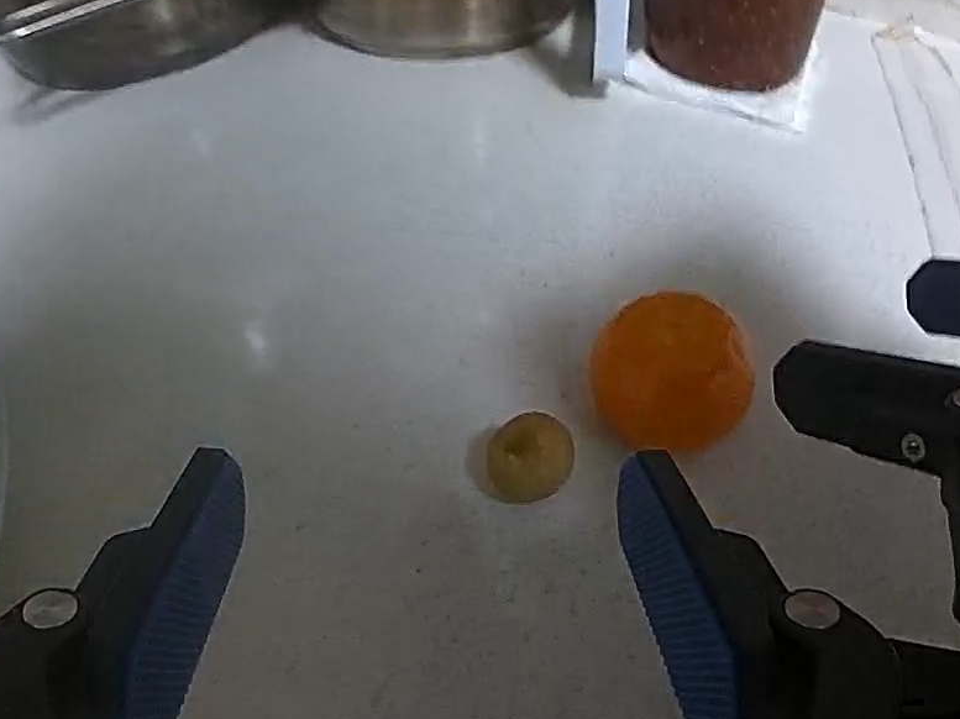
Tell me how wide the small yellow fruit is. Around 2.3 cm, I'd say.
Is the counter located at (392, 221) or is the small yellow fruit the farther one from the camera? The counter, by depth.
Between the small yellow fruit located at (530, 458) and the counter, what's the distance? Around 12.6 cm, point to point.
